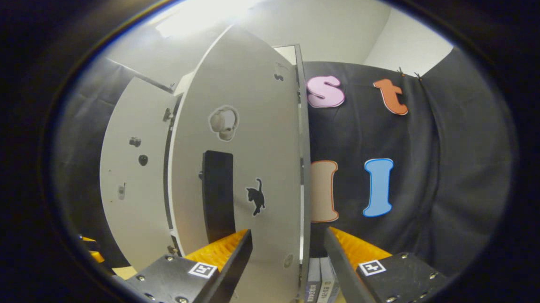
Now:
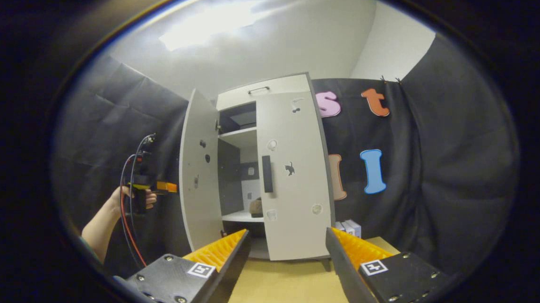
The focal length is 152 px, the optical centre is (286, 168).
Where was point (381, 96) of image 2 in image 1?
[398, 90]
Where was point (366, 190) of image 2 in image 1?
[365, 212]
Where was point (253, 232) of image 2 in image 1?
hidden
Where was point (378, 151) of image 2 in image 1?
[389, 161]
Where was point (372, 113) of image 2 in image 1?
[386, 109]
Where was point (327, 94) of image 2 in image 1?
[327, 79]
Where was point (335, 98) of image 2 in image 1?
[338, 85]
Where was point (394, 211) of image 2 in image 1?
[395, 238]
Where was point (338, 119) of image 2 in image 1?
[339, 112]
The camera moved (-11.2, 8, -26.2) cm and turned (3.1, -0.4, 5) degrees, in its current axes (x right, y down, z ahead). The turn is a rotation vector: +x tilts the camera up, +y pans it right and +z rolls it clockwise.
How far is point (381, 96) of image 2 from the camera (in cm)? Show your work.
In image 1: (398, 90)
Lens distortion: too large to triangulate
Depth by eye ≈ 89.6 cm
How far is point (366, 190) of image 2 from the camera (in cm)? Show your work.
In image 1: (365, 212)
Lens distortion: too large to triangulate
Depth by eye ≈ 88.3 cm
